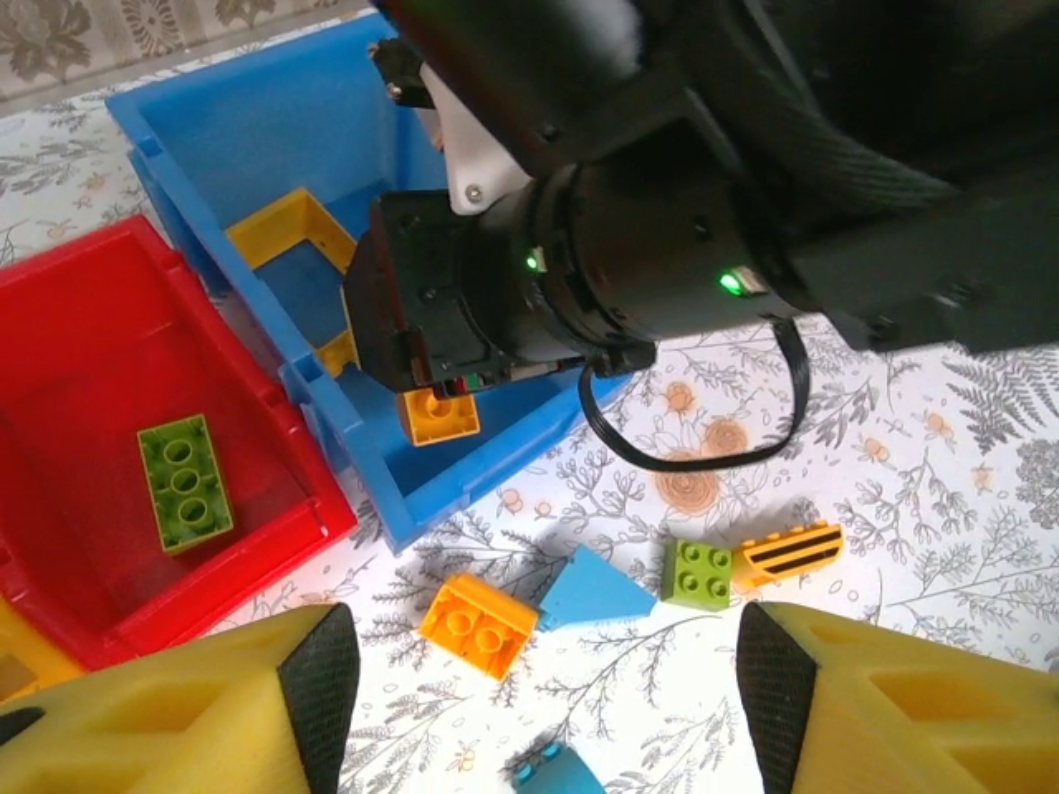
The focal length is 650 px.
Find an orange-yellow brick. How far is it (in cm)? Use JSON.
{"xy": [439, 412], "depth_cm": 27.0}
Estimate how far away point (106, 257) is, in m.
0.306
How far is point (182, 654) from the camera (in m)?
0.074
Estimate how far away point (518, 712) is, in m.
0.317
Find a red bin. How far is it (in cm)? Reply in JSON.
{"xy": [101, 333], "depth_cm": 33.9}
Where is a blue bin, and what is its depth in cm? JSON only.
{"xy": [265, 139], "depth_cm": 35.4}
